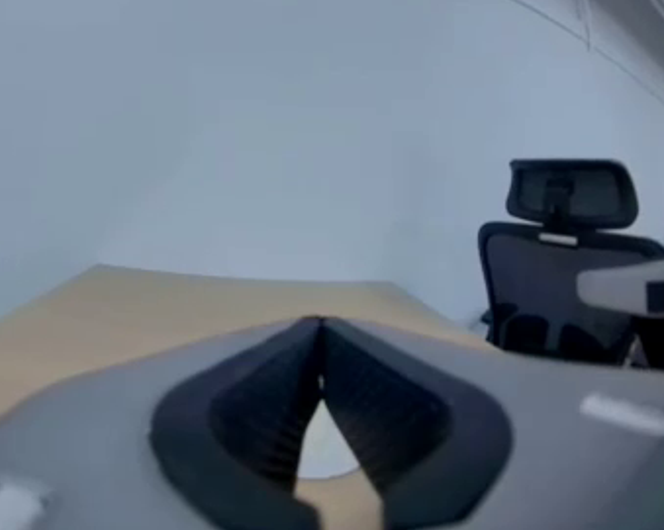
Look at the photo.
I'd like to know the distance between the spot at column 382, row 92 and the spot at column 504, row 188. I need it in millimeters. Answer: 686 mm
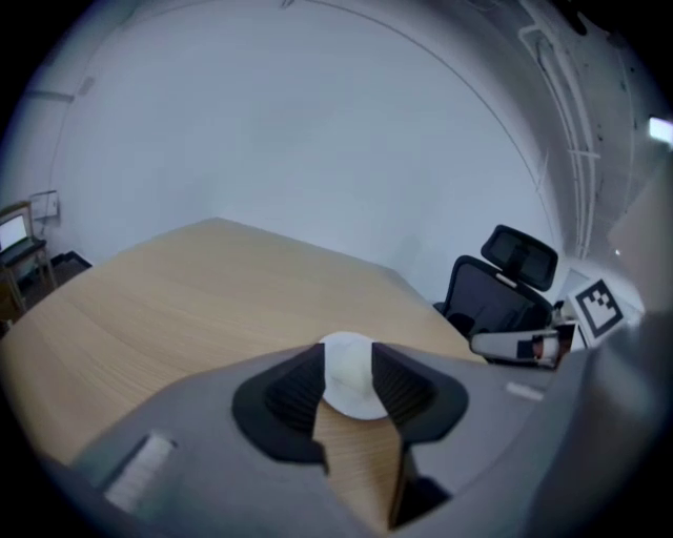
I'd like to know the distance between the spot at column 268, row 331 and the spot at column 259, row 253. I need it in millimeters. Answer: 308 mm
